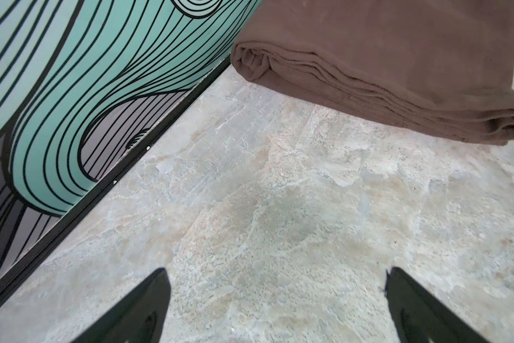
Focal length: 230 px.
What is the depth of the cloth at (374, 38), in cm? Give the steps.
Actual span ≈ 32.2 cm
Edges: (257, 8), (513, 75)
Span in the image = √((513 − 257)² + (75 − 8)²) = 265 px
Depth = focal length × actual span ÷ span in the image = 230 × 32.2 ÷ 265 = 27.9 cm
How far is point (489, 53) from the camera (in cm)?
28.4
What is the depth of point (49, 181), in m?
0.221
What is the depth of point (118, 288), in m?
0.180
